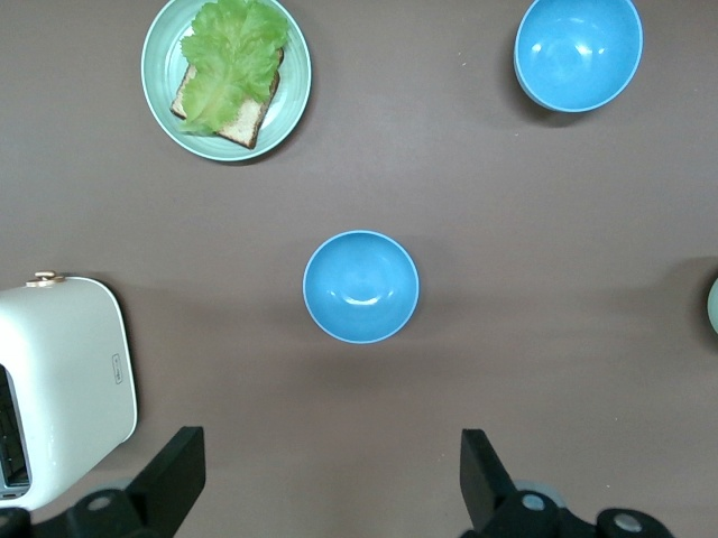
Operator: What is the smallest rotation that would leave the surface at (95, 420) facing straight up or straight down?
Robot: about 89°
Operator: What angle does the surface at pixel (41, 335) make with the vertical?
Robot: about 2°
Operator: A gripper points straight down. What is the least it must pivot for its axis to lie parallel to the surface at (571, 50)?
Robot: about 88°
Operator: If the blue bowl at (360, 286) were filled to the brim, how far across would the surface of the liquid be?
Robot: about 4.9 inches
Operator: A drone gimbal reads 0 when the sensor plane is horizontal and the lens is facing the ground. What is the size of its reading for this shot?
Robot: about 8°
